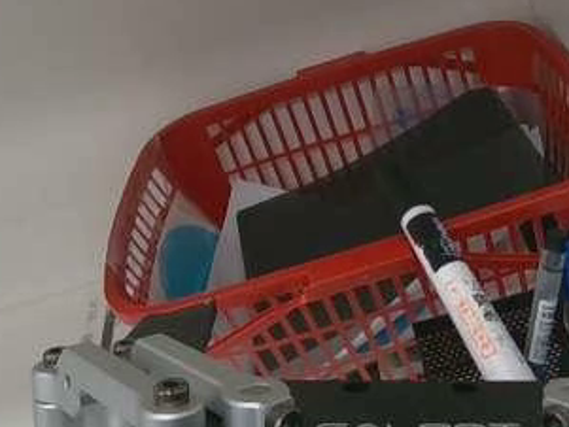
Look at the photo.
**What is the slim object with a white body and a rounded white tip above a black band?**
A marker pen.

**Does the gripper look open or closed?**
It looks open.

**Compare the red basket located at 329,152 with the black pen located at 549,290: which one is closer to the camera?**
the black pen

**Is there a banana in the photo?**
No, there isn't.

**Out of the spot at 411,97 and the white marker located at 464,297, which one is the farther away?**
the spot at 411,97

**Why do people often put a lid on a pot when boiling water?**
The lid traps heat, so the water boils faster.

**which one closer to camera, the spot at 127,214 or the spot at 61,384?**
the spot at 61,384

